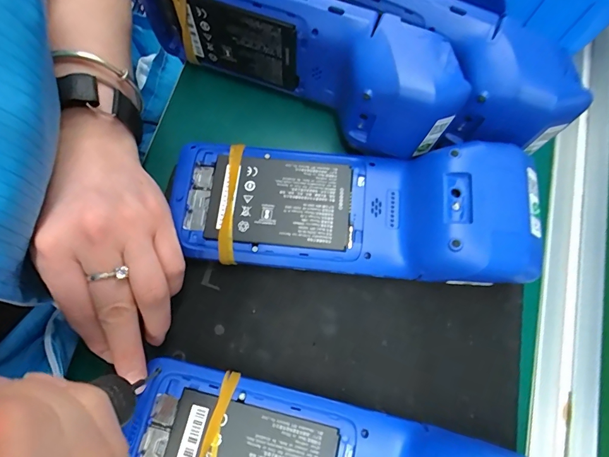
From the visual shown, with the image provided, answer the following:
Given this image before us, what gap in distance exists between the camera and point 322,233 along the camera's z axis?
0.23 meters

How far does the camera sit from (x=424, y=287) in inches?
9.40

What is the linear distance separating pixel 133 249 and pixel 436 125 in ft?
0.61

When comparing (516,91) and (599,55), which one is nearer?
(516,91)

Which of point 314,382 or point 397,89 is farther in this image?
point 314,382

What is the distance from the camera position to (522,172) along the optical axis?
208 mm

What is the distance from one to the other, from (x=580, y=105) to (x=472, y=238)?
0.332 ft

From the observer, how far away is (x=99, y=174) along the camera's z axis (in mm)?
203

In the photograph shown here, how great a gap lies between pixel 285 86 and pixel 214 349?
0.633 feet

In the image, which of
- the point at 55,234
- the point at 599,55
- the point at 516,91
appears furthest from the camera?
the point at 599,55

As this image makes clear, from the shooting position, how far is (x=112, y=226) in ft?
0.61

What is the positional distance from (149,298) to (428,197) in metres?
0.17

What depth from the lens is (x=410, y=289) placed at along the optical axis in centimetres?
23.9

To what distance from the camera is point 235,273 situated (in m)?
0.24

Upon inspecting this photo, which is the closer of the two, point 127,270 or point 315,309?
point 127,270

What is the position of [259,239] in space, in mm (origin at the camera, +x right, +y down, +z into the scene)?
(-28, 7, 228)

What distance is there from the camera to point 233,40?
245 mm

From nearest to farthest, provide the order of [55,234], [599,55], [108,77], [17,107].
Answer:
[17,107], [55,234], [108,77], [599,55]

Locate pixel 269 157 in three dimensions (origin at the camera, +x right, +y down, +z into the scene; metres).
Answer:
(-0.024, -0.048, 0.246)

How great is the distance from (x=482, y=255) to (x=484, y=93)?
9.4 cm

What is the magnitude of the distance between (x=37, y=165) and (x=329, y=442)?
0.655 ft

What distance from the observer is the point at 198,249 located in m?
0.23

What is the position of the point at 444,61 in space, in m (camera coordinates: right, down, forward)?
(0.079, -0.094, 0.204)
